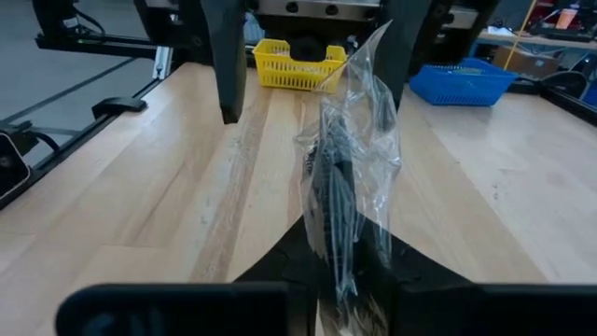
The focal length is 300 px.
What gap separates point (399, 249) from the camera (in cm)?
7.4

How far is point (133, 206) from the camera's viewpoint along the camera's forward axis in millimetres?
252

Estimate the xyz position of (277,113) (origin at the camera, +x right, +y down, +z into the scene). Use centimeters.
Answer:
(-3.1, -8.2, 43.6)

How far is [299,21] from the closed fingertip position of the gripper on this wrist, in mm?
102

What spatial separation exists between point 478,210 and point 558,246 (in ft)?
0.21

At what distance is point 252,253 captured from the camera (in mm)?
224

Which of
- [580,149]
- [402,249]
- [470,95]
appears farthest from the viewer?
[470,95]

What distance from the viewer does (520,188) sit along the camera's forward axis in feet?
1.09

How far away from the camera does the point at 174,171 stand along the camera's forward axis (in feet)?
0.98

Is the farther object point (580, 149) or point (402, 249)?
point (580, 149)

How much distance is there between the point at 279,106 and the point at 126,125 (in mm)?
203

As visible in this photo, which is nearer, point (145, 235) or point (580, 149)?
point (145, 235)

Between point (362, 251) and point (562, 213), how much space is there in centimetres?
33.1

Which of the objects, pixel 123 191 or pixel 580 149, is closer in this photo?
pixel 123 191

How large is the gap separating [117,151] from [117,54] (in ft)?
1.21

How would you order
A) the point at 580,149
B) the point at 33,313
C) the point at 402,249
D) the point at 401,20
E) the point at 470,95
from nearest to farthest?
the point at 402,249, the point at 401,20, the point at 33,313, the point at 580,149, the point at 470,95

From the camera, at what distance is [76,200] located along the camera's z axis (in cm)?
25.2

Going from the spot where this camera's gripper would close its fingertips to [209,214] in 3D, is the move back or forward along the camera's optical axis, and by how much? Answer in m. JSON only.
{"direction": "forward", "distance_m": 0.144}

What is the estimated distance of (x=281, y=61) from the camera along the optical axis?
481 millimetres

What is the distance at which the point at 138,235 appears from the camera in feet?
0.75

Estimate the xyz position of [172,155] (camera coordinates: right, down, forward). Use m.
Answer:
(-0.133, -0.017, 0.321)

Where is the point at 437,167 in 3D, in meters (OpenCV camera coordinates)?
(0.160, -0.005, 0.352)

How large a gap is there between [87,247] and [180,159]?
0.412ft

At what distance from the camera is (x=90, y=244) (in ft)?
0.71

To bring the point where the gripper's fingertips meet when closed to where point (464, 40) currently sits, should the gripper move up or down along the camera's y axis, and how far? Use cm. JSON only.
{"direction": "up", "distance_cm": 8.6}

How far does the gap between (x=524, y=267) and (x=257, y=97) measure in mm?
388

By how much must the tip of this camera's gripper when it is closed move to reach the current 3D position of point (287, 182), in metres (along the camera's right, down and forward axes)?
(-0.022, -0.008, 0.191)
